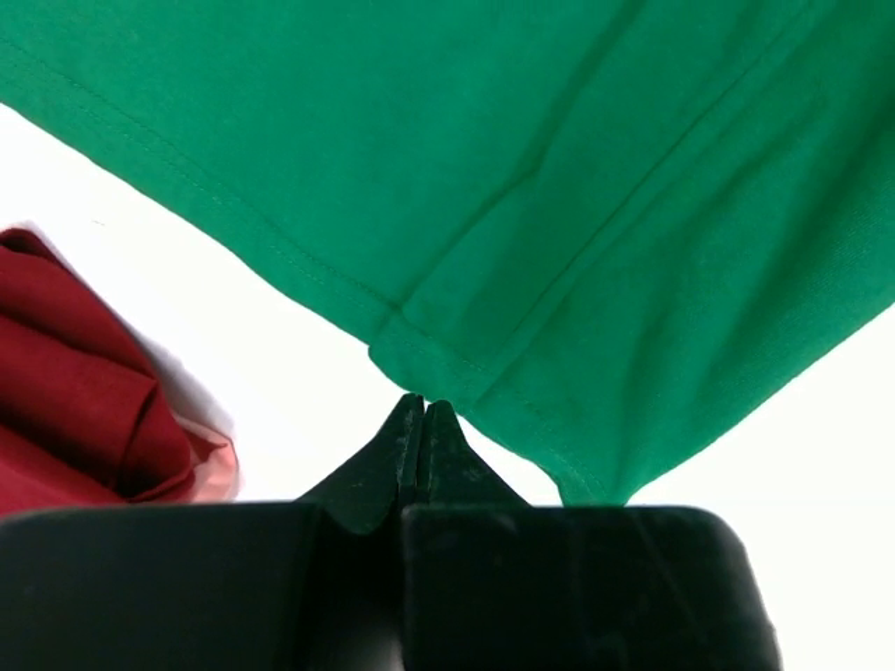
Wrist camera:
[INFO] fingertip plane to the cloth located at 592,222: 3.9 centimeters
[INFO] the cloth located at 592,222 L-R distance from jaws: right: 4.5 centimeters
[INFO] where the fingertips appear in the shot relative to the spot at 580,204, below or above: below
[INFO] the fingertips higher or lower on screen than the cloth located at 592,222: lower
